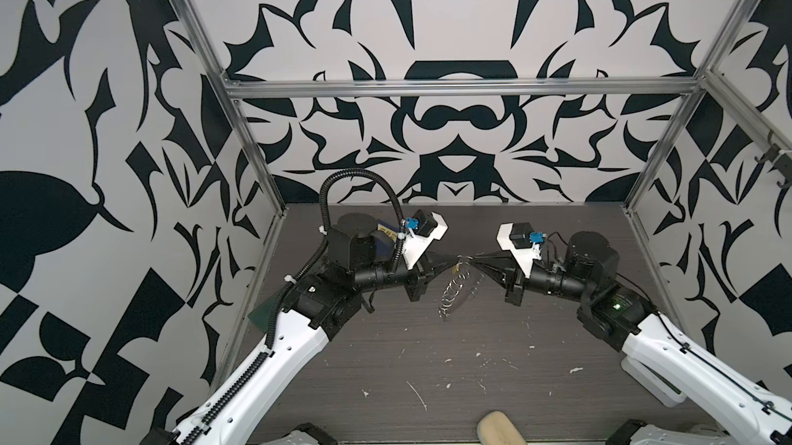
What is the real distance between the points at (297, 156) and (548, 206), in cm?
80.7
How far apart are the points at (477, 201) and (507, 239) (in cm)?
73.5
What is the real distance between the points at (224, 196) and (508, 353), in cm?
84.2
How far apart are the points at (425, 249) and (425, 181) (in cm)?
66.5
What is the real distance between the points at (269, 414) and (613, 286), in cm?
51.0
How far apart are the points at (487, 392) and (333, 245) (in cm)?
54.7
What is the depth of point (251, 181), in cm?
111.4
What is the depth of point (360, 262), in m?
0.532
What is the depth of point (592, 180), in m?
1.202
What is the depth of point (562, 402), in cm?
84.3
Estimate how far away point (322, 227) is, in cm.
51.1
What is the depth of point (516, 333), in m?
0.945
